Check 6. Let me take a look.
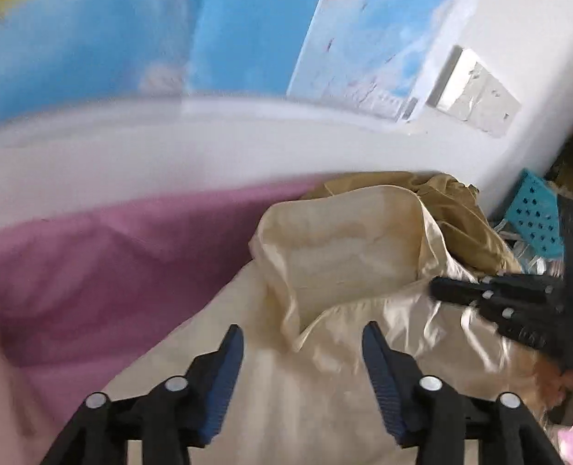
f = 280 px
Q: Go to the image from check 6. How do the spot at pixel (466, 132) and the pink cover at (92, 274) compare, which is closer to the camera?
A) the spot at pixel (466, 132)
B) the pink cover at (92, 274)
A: B
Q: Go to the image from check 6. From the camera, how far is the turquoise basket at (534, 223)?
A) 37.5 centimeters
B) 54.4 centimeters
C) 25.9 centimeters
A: B
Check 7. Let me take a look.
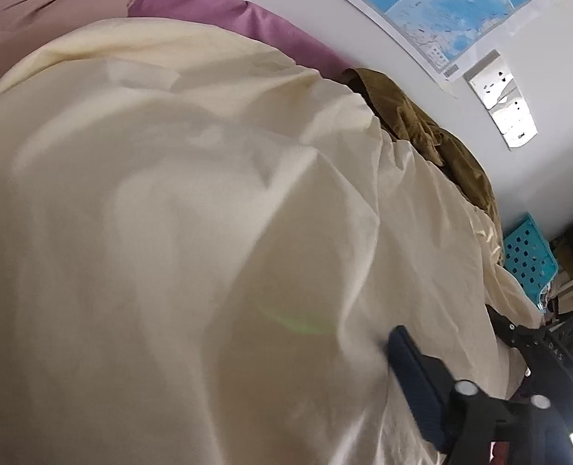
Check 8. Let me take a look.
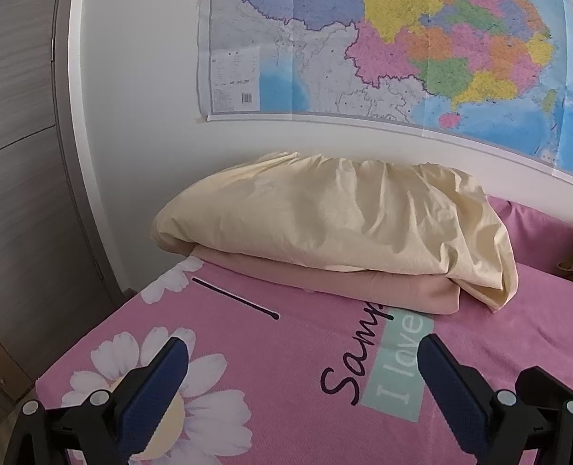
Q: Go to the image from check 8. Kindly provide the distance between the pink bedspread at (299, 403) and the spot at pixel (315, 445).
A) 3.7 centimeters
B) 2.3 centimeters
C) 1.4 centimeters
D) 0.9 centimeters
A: A
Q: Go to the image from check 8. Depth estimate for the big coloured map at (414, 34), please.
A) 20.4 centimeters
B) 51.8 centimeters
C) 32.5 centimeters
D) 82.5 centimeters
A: C
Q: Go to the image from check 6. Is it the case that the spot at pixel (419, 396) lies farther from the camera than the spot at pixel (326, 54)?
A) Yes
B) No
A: B
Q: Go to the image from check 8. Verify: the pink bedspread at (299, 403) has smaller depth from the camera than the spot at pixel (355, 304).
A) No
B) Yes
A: B
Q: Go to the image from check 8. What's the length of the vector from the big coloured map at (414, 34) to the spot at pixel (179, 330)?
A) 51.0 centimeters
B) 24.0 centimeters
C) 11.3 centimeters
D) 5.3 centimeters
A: A
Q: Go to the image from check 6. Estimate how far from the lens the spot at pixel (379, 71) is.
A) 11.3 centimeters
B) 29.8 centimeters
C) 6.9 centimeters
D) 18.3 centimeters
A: D
